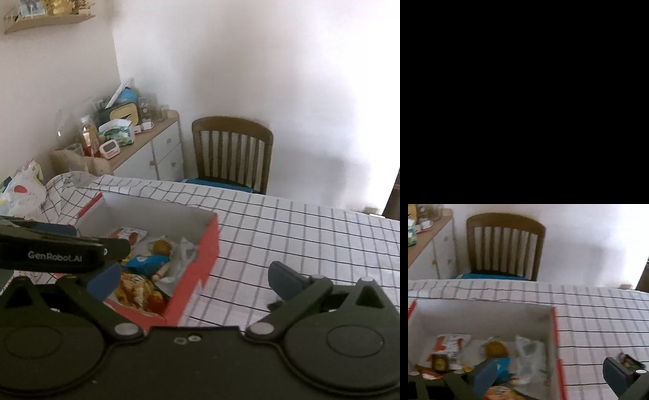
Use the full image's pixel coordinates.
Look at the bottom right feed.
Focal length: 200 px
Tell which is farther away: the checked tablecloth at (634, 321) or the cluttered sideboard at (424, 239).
cluttered sideboard
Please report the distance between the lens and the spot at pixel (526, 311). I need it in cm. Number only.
37.4
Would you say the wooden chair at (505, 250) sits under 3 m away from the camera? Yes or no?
yes
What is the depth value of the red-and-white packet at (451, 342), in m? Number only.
0.372
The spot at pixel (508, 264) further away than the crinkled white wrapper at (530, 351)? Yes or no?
yes
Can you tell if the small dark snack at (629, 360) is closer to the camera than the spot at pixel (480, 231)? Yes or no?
yes
